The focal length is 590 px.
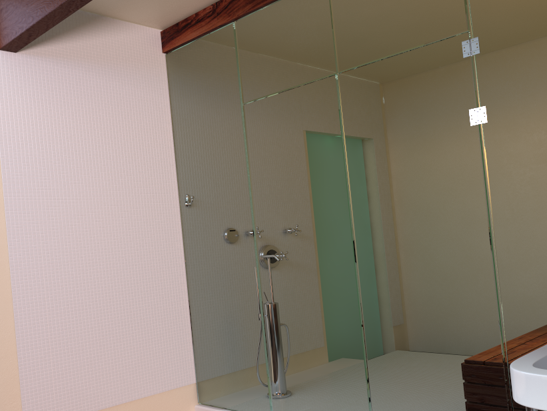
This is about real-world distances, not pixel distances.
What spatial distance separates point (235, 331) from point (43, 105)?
163cm

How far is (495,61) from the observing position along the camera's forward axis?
2317 millimetres

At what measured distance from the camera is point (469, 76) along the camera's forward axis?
7.84 ft

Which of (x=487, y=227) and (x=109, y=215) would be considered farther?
(x=109, y=215)

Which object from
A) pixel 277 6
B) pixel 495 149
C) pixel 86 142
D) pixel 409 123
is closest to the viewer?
pixel 495 149

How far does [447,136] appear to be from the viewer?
245cm

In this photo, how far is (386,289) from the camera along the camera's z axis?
2.68m

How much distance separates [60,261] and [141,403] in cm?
97

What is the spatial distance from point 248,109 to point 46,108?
1087 millimetres

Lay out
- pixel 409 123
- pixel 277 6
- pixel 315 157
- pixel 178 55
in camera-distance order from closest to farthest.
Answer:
pixel 409 123, pixel 315 157, pixel 277 6, pixel 178 55

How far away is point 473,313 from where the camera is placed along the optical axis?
7.80 ft

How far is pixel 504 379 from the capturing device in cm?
230

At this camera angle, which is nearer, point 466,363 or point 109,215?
point 466,363

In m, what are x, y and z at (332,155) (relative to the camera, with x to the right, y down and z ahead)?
(0.29, -0.24, 2.89)

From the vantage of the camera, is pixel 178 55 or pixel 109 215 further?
pixel 178 55

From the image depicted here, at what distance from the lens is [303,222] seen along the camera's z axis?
3026 mm

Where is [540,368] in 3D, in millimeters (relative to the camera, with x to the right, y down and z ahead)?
(644, 393, 1389)

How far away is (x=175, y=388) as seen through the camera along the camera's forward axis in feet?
11.9

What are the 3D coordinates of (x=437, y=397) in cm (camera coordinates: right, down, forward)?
(71, 84, 251)

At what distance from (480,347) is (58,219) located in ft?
7.30

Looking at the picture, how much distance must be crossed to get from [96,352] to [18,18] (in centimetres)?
177

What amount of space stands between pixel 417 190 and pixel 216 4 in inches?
68.2

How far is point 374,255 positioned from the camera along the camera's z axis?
2.72 m
